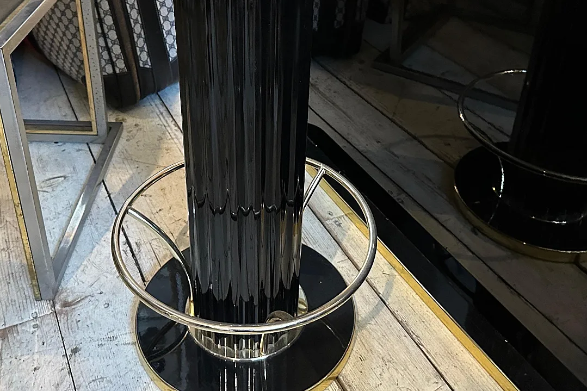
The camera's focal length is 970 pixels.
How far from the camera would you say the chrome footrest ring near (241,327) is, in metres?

1.520 m

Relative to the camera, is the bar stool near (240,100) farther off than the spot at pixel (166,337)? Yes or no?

no

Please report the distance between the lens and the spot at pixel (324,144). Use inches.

87.8 in

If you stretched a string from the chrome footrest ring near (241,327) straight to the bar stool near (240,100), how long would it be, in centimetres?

36.2 cm

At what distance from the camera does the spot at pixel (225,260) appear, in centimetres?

164.5 cm

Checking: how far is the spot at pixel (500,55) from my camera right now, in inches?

66.9 in

